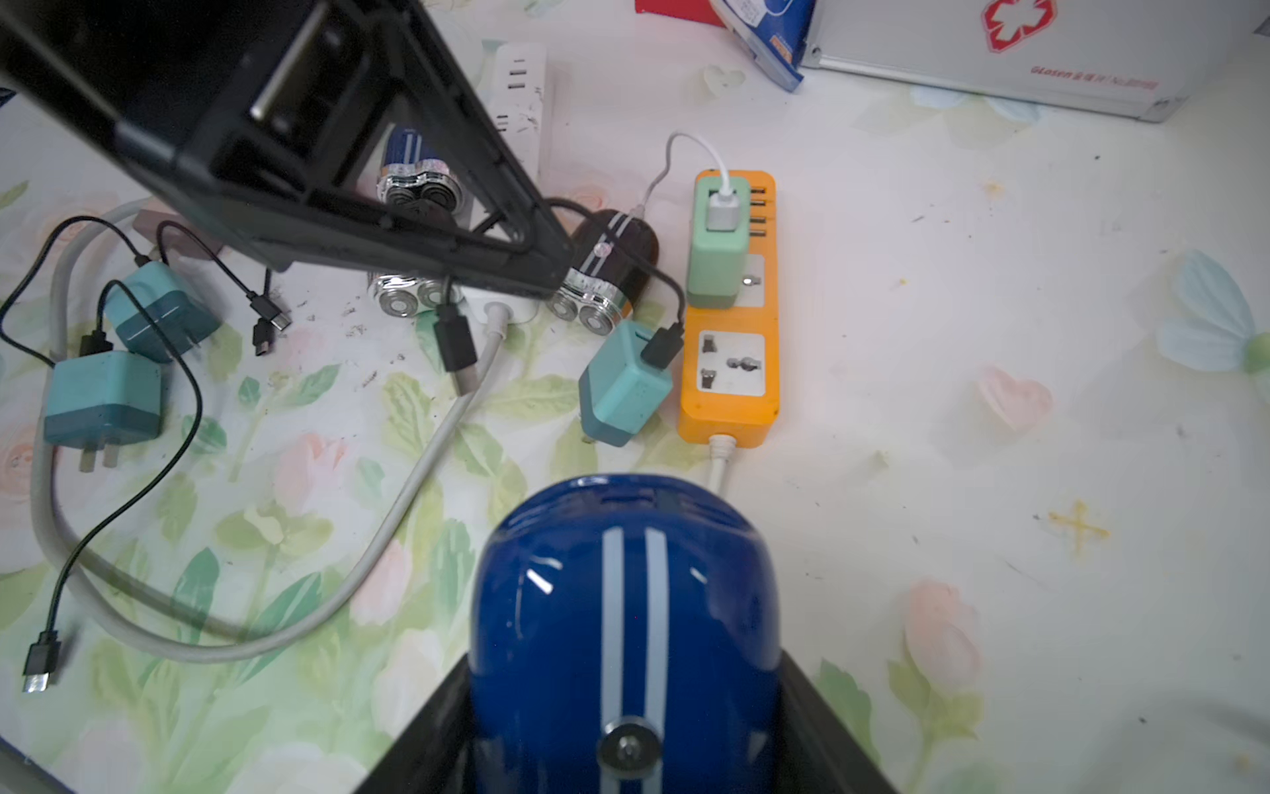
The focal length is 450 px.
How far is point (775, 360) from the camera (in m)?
0.23
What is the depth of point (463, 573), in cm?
22.4
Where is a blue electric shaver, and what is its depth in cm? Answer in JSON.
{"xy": [622, 591], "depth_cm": 6.4}
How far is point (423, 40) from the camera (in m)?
0.10
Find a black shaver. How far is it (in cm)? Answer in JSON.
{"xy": [612, 268], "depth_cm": 24.8}
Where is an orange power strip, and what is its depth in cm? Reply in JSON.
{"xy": [728, 358], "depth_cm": 22.6}
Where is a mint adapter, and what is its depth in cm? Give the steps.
Location: (718, 253)
Opposite edges: (691, 239), (749, 243)
Size in pixels = sqrt((749 - 691)^2 + (243 - 239)^2) = 58 px
True size ≈ 2.5 cm
Distance = focal length * true size / size in pixels = 450 * 2.5 / 58 = 19.4 cm
